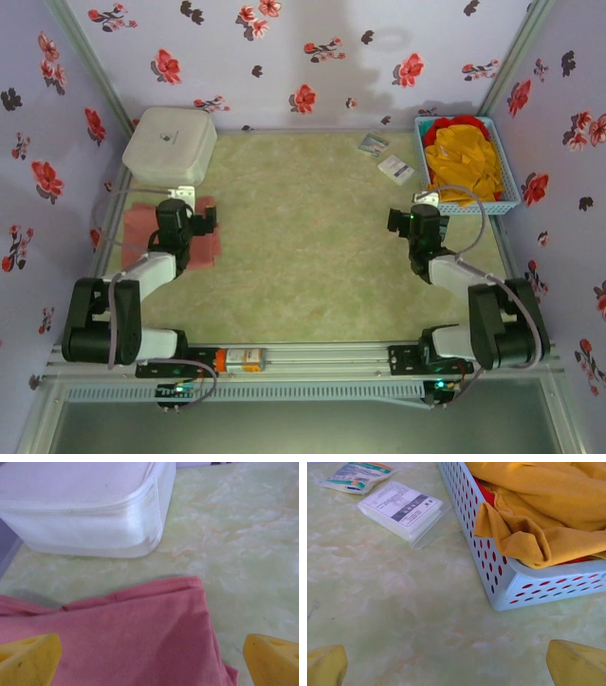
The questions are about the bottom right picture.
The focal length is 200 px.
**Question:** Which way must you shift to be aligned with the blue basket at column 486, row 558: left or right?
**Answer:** Right

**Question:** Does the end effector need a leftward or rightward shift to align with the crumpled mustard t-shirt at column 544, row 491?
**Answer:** Right

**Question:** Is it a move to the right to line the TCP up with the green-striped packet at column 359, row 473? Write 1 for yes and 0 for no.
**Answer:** 0

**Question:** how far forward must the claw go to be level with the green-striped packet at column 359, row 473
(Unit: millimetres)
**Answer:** About 293 millimetres

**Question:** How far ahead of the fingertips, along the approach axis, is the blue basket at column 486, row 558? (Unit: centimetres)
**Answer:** About 11 centimetres

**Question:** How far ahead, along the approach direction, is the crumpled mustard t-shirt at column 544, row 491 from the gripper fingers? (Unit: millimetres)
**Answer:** About 119 millimetres

